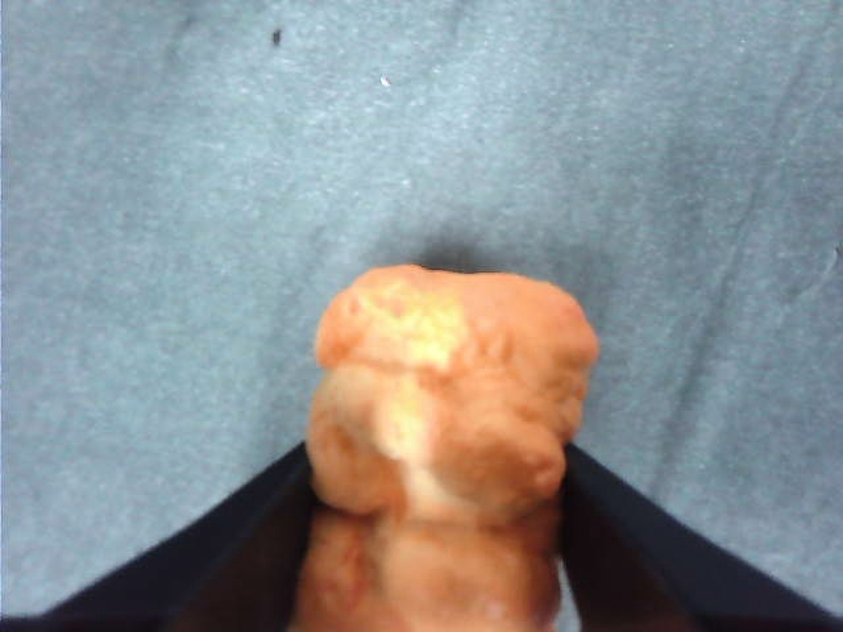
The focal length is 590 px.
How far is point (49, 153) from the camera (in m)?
0.16
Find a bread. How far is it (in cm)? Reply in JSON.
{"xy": [448, 396], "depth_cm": 9.7}
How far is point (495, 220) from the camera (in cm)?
15.0
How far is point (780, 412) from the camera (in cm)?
14.1
